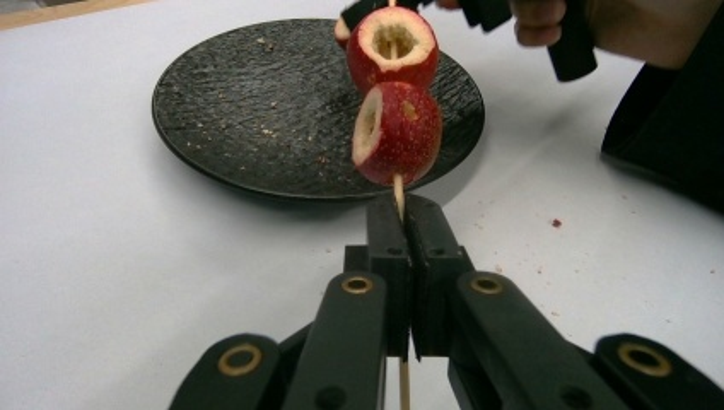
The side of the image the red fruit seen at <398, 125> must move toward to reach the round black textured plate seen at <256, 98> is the left.
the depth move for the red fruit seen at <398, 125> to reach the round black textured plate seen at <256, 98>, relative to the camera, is farther
